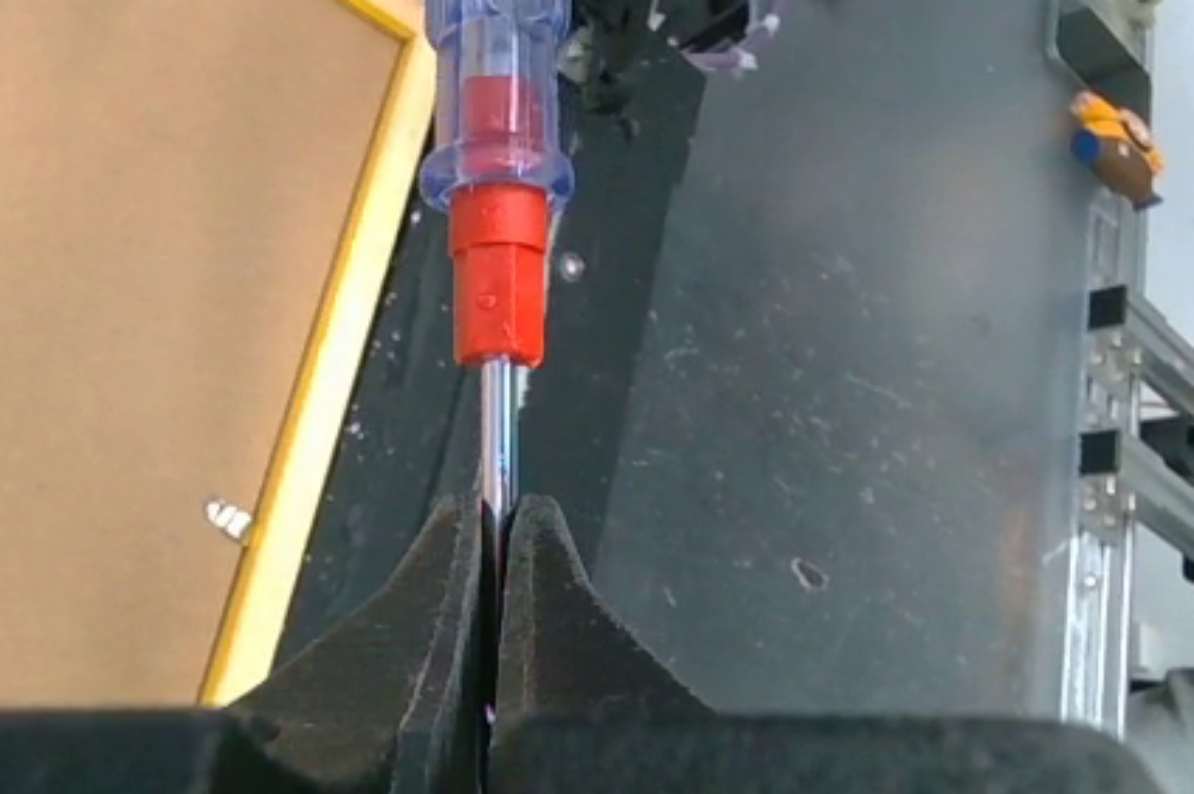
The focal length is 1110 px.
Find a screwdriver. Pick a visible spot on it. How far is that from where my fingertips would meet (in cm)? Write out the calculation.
Where the fingertips would meet: pixel (502, 523), depth ≈ 14.9 cm
Screwdriver: pixel (497, 173), depth ≈ 14.2 cm
Ahead = object depth - fingertip depth = 14.2 - 14.9 = -0.7 cm
Right of the fingertips ≈ 0.0 cm
Down from the fingertips ≈ -4.6 cm
Distance = sqrt(ahead^2 + right^2 + down^2) = sqrt((-0.7)^2 + 0.0^2 + (-4.6)^2) = 4.7 cm
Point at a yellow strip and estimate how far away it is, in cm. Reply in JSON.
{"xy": [353, 297], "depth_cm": 38.4}
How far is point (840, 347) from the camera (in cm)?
58.3
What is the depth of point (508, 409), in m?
0.143
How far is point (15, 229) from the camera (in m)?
0.325
